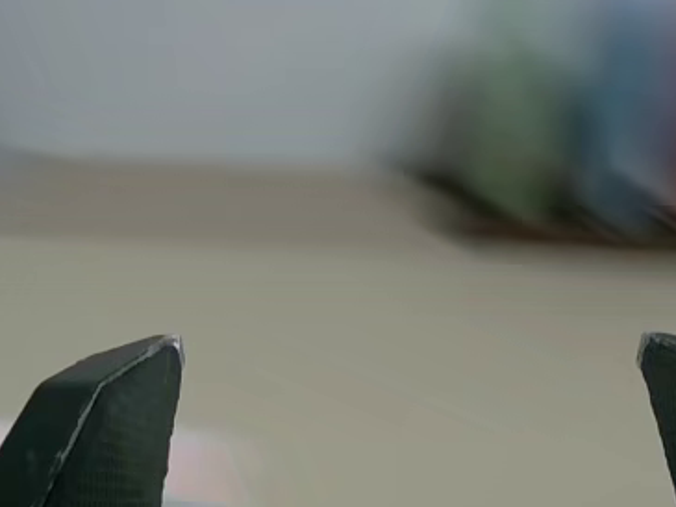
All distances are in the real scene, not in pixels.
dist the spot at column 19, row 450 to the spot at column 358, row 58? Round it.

It's about 30 in.

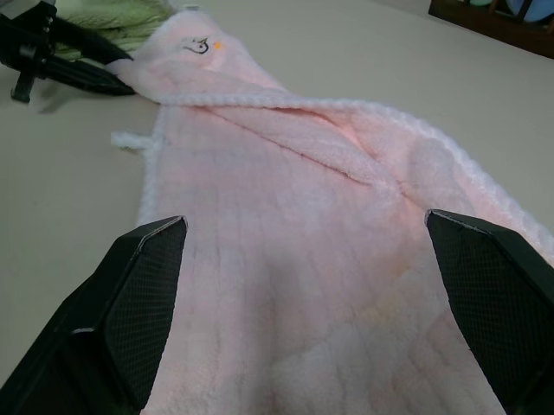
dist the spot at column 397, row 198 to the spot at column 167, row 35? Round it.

It's about 11 in.

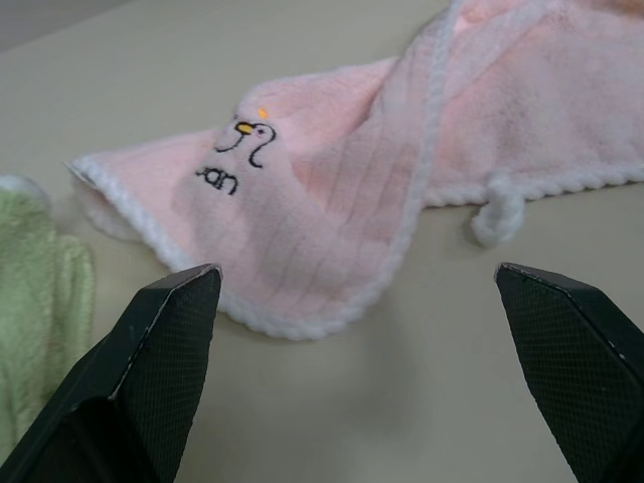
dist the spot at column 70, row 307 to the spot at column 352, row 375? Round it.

It's about 5 in.

